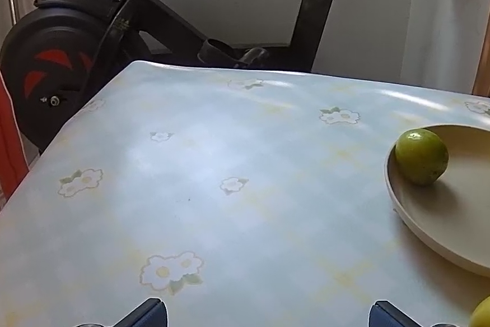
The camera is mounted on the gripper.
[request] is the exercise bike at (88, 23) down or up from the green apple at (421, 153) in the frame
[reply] up
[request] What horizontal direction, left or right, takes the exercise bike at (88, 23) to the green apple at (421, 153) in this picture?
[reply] right
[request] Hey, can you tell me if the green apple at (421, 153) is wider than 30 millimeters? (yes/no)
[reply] yes
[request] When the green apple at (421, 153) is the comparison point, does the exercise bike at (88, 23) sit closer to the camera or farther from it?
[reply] farther
